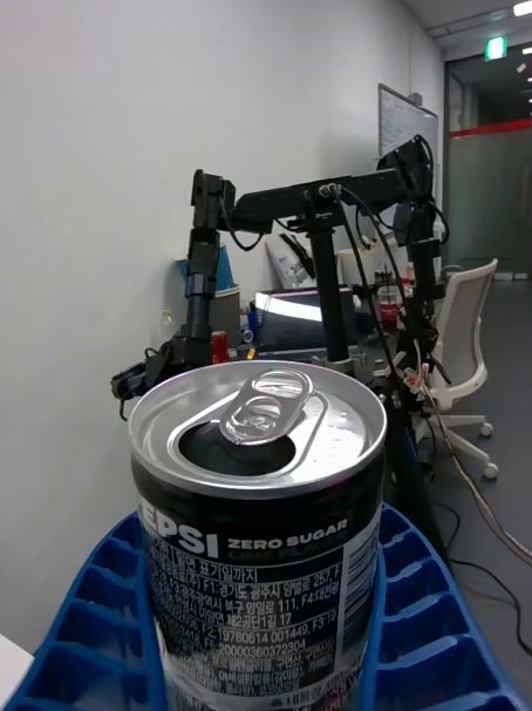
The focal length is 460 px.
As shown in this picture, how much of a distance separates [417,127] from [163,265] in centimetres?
287.2

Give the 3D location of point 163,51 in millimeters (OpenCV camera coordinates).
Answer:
(-359, -1067, 1605)

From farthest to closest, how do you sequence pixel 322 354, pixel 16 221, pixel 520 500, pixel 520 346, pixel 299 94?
pixel 520 346 > pixel 299 94 > pixel 520 500 > pixel 322 354 > pixel 16 221

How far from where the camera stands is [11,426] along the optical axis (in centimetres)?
120.4

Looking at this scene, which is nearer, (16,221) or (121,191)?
(16,221)

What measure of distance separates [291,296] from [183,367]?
1.124 m

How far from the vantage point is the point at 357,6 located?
3130 mm

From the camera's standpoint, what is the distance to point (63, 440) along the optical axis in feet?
4.417

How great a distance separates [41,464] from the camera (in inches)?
50.66

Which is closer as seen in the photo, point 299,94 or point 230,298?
point 230,298

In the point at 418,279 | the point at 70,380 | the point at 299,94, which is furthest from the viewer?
the point at 299,94

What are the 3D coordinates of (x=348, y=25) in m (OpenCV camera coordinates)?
(0.540, -2.158, 3.011)

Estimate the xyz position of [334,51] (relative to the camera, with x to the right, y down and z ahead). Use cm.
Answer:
(42.2, -187.5, 283.8)

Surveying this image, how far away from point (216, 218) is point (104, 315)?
3.144 ft

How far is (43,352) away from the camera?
127.2cm

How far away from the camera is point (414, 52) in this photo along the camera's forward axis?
437.1 centimetres

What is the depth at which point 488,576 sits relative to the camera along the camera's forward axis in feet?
5.009

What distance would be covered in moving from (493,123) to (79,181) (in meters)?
6.203

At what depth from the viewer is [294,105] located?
244.9 cm

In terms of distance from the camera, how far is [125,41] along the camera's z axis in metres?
1.460

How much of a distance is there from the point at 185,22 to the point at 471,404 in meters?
2.412

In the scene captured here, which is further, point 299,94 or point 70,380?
point 299,94

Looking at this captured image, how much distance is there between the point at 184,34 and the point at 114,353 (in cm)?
120.8
